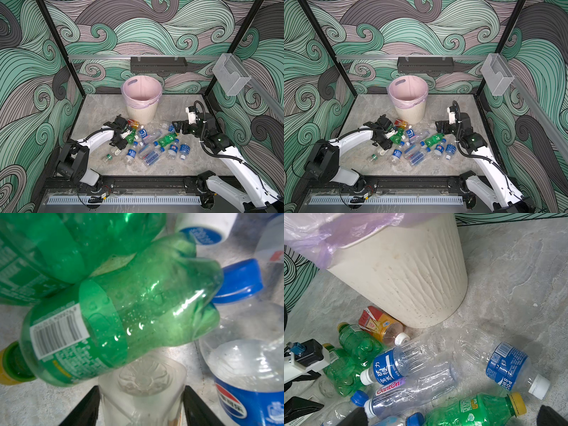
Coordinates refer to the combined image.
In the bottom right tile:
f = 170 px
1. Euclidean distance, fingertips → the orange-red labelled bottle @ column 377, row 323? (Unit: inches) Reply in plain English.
The gap from the gripper tips to the orange-red labelled bottle @ column 377, row 323 is around 13.3 inches.
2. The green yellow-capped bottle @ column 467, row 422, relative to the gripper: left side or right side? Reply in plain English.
For alignment with the green yellow-capped bottle @ column 467, row 422, the direction of travel is right.
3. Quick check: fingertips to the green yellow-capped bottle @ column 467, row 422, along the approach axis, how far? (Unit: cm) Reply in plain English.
The along-axis distance from the fingertips to the green yellow-capped bottle @ column 467, row 422 works out to 9.7 centimeters.
